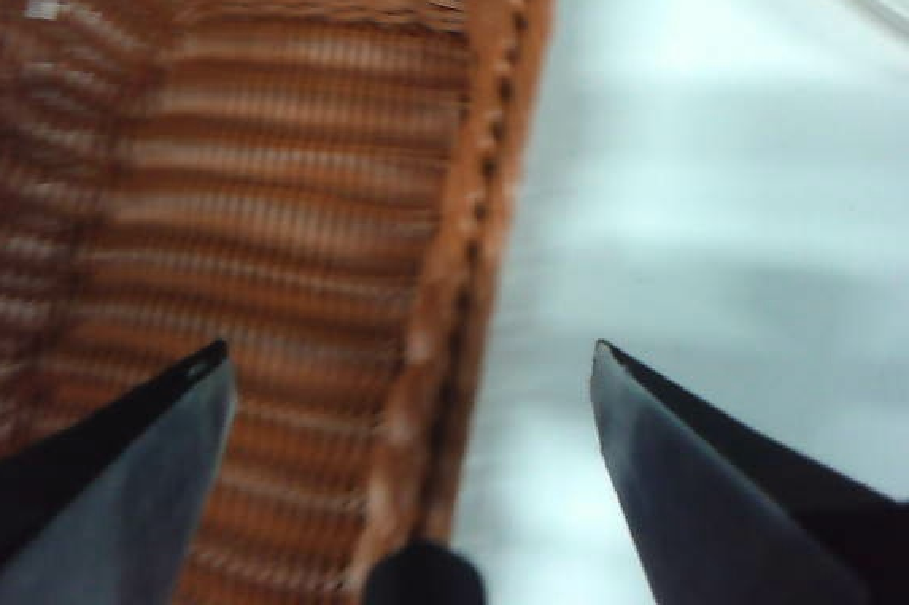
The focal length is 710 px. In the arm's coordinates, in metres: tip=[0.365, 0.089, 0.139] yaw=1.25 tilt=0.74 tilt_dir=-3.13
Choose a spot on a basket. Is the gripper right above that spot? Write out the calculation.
Basket: at (239, 108)
Spot straight below the gripper: (516, 425)
Gap right in the picture ≈ -0.100 m
Gap up in the picture ≈ 0.117 m
Picture right, in the arm's axes = (cos(yaw), sin(yaw)) = (cos(1.25), sin(1.25)) = (0.315, 0.949)
Picture up, in the arm's axes = (-sin(yaw), cos(yaw)) = (-0.949, 0.315)
Move = gap right · picture right + gap up · picture up = -0.100 · (0.315, 0.949) + 0.117 · (-0.949, 0.315) = (-0.143, -0.058) m
Goal = tip + move = (0.365, 0.089) + (-0.143, -0.058) = (0.222, 0.031) m
Distance to move = √((-0.143)² + (-0.058)²) = 0.154 m
Lined up (within 0.02 m)? 0.154 ≥ 0.02, so no
